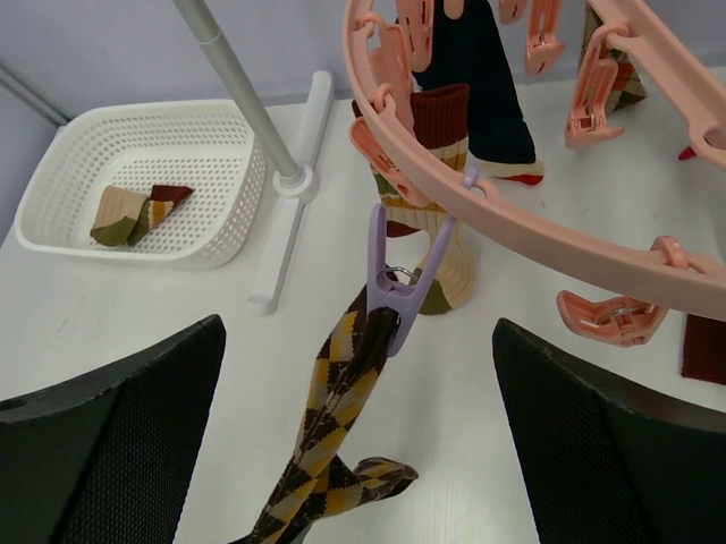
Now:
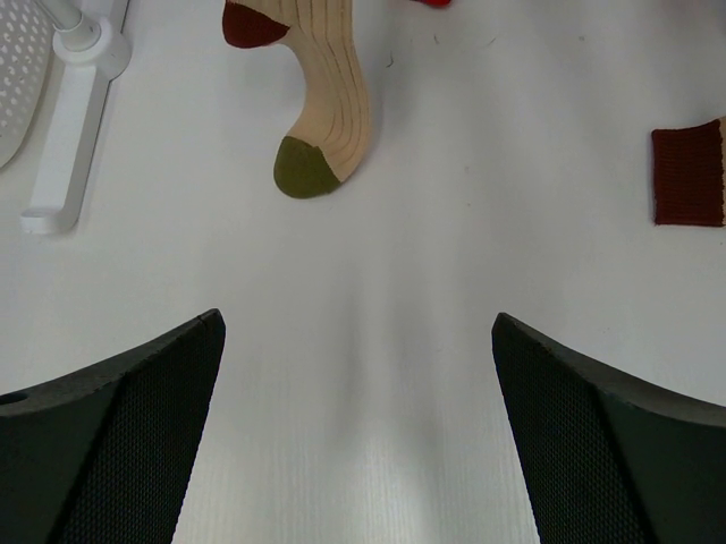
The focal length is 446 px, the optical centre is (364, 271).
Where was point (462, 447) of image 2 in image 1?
hidden
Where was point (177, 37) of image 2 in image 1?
[352, 179]
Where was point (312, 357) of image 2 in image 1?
[436, 428]
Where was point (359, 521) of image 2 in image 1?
out of view
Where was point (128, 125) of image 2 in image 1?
[315, 240]
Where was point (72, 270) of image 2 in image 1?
[272, 340]
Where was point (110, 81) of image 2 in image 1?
[304, 205]
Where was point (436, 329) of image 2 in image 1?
hidden
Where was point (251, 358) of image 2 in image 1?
[393, 422]
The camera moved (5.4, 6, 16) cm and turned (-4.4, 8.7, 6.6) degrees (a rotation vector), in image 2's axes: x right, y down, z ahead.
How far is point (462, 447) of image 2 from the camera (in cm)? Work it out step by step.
Same point in image 1: hidden, so can't triangulate
Estimated depth ≈ 27.4 cm
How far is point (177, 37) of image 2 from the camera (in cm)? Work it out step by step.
Same point in image 1: (352, 179)
Lens distortion: small
Corrected for the turn = (352, 179) rotated by (4.4, -8.7, -6.6) degrees = (270, 147)
Shift in y = 147 - 37 = 110 px
Pixels from centre = 147 - 271 = -124 px
Depth = (focal length · move down - pixels from centre · move ahead) / shift = (446 · 6 - (-124) · 16) / 110 = (2676 - (-1984)) / 110 = 4660 / 110 = 42.4 cm
